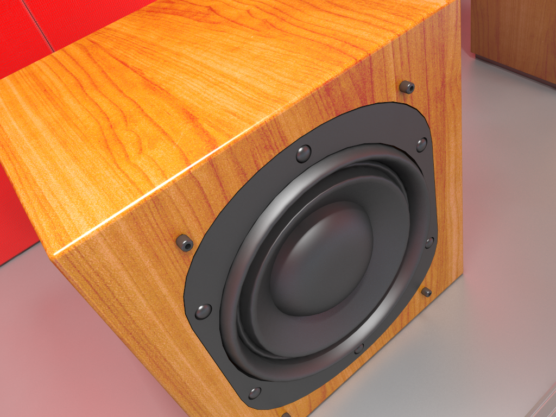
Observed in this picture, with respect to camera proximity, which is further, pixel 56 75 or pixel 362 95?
pixel 56 75

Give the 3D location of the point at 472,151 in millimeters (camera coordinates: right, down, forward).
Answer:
(315, -92, 779)

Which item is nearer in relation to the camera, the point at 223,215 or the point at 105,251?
the point at 105,251

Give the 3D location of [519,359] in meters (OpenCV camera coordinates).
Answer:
(0.26, 0.16, 0.52)

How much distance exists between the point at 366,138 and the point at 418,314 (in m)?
0.29

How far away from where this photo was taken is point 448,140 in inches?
18.3

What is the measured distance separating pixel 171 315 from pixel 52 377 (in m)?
0.43

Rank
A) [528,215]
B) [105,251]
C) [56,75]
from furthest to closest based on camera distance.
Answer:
[528,215]
[56,75]
[105,251]

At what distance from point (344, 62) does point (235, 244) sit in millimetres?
155

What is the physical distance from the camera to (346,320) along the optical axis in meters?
0.50

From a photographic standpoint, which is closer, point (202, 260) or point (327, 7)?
point (202, 260)

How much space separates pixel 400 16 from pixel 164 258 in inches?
10.2

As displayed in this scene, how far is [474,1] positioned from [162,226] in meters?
0.84

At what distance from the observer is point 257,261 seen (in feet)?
1.25

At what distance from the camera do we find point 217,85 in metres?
0.38

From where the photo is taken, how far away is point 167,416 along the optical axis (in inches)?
22.9

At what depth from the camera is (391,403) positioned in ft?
1.72

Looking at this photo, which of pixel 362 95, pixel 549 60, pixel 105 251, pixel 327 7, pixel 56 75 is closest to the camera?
pixel 105 251

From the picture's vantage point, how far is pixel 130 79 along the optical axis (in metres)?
0.43

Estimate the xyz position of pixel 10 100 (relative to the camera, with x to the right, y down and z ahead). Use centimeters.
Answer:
(-26, -11, 47)

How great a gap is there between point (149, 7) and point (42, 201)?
34cm

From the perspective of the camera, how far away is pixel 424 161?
1.49 ft

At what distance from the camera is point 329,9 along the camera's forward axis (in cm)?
43
